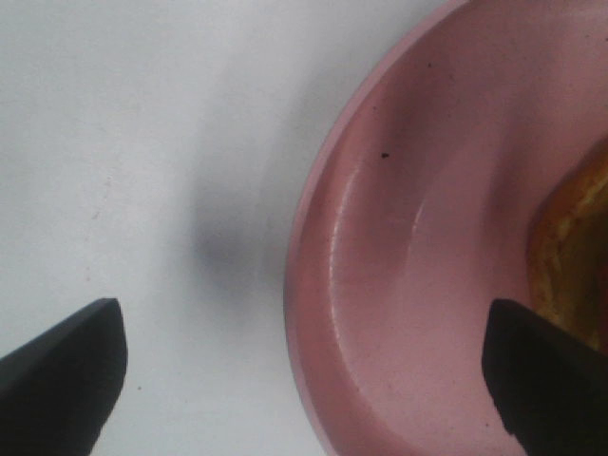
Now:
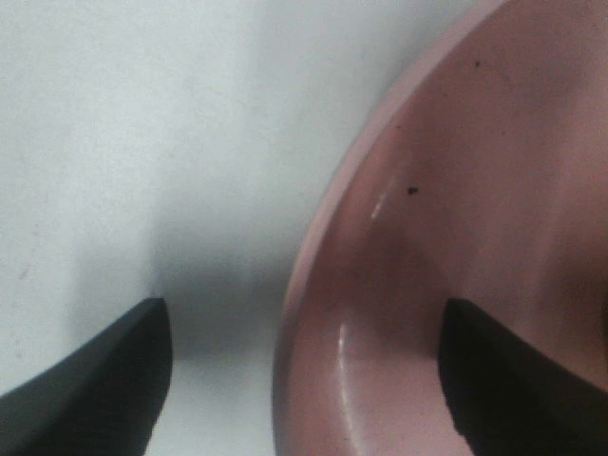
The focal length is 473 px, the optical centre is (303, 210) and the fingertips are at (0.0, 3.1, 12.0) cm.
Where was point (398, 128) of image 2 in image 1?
[372, 107]
